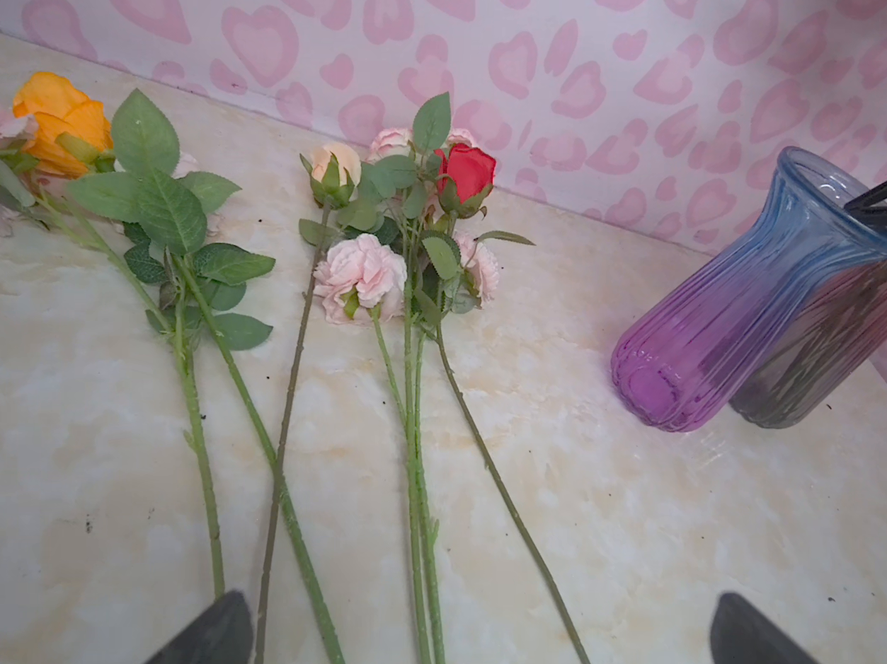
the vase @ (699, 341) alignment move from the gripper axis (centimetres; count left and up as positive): [-18.4, -7.9]
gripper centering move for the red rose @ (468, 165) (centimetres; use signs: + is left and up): [0.2, 3.6]
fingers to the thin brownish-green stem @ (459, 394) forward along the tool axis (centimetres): 26.0
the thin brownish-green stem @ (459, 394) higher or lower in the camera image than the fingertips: higher
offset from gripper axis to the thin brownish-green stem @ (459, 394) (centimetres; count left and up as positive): [1.0, -11.1]
